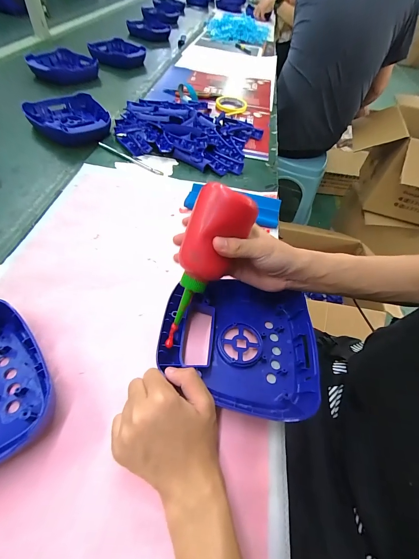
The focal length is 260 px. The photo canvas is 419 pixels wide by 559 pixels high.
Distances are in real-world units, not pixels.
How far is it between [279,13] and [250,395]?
2069mm

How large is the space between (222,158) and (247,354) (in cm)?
44.8

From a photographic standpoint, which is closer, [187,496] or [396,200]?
[187,496]

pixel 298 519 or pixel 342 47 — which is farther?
pixel 342 47

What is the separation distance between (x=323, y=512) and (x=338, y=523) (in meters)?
0.020

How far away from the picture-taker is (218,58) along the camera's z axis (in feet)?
3.566

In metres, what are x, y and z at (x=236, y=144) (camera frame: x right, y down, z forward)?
(0.064, -0.327, 0.638)

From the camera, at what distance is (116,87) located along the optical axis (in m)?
0.872

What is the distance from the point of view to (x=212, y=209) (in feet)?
0.851

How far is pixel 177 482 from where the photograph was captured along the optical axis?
0.217 metres

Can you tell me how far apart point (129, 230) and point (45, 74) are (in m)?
0.728

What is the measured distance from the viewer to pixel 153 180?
1.746 feet

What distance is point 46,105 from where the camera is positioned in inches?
25.81

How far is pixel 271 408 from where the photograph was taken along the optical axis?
0.957 feet

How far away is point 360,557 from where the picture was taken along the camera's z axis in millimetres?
339

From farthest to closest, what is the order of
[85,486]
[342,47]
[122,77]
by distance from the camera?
[342,47] → [122,77] → [85,486]

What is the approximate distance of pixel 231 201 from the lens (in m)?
0.261

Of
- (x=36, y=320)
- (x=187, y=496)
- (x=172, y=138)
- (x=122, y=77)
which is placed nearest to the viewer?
(x=187, y=496)

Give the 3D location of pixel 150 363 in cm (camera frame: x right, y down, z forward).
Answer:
(-7.0, 9.9, 31.3)

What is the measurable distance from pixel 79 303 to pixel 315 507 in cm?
41.9

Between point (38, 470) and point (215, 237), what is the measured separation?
0.915 ft

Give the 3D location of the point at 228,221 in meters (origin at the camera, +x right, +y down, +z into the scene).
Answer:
(0.020, -0.059, 0.269)
